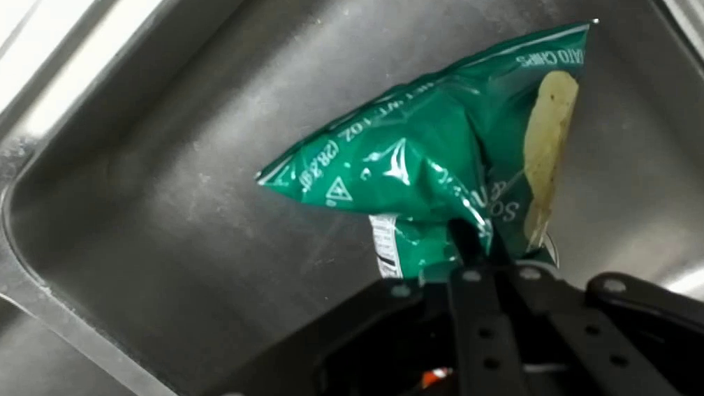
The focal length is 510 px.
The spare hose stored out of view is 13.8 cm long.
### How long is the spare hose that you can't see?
13.8 cm

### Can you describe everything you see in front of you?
I see a shiny green bag of potato chips at my dark gripper, with a pale chip pictured on the bag. Behind it is a grey metal basin with rounded corners and a raised rim. A small bit of bright orange shows between the parts of my gripper.

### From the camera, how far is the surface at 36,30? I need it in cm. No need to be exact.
25 centimeters.

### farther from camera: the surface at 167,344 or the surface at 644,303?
The surface at 167,344.

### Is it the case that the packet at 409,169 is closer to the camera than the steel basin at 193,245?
Yes.

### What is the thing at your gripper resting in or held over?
A green bag of chips is in or just above a metal basin.

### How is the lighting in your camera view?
The light is uneven, with bright glare on the metal at the upper left and my gripper in dark shadow.

